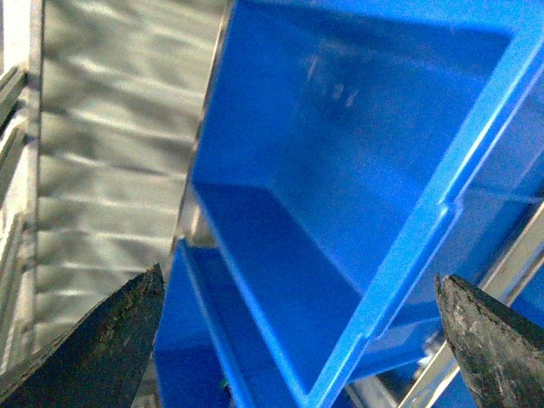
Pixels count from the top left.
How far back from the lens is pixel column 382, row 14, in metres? 0.257 metres.
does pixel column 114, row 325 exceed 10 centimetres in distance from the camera No.
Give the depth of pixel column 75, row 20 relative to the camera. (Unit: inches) 36.2 inches.
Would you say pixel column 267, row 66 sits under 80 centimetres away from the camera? Yes.
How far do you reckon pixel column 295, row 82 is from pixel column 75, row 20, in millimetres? 711 millimetres.
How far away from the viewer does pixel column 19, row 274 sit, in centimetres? 108.2 centimetres.
